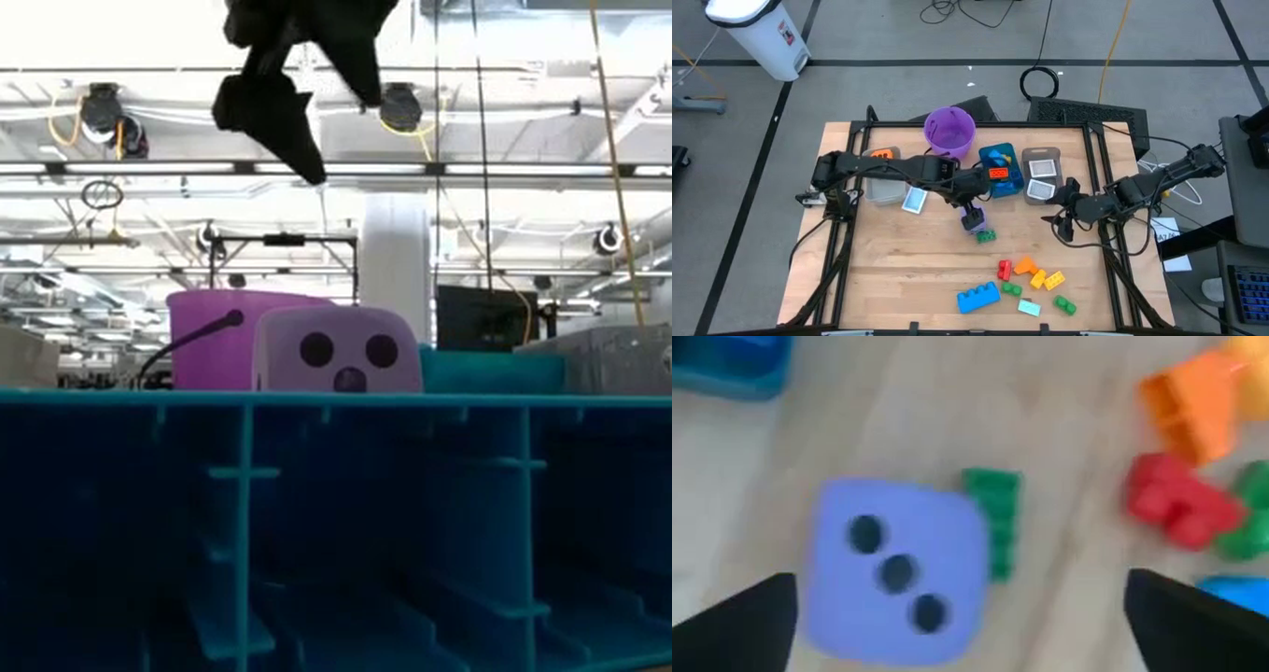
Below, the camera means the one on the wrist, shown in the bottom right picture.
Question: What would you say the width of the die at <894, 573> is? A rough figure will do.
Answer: 8 cm

